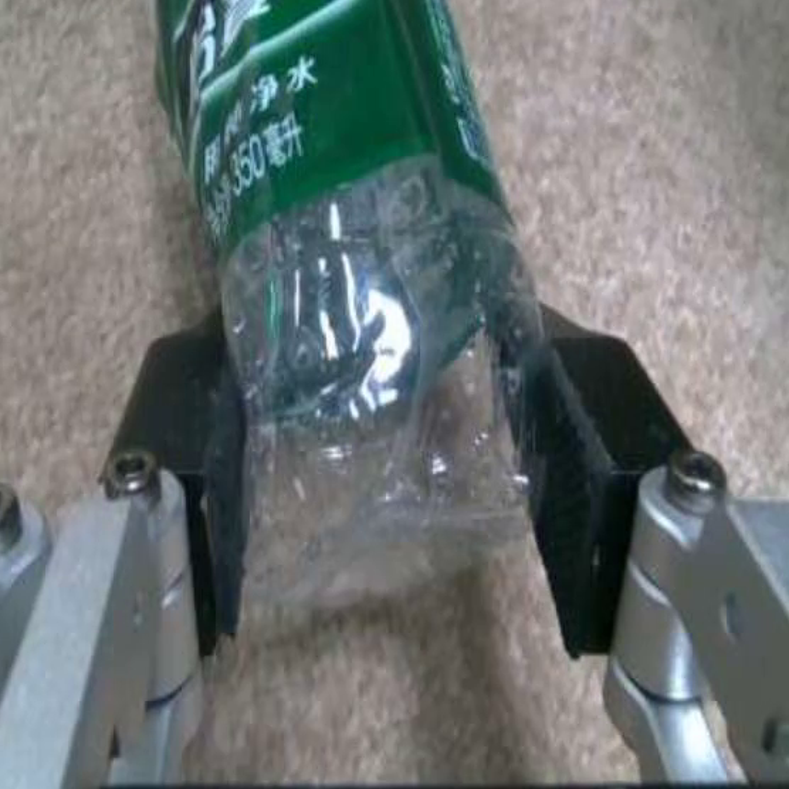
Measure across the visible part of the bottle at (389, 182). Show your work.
Physical span ≈ 4.7 cm
Edges: (203, 214), (491, 165)
Apparent span = √((491 - 203)² + (214 - 165)²) = 292 px
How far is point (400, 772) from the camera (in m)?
0.145
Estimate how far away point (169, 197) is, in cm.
17.6
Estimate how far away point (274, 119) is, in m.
0.109
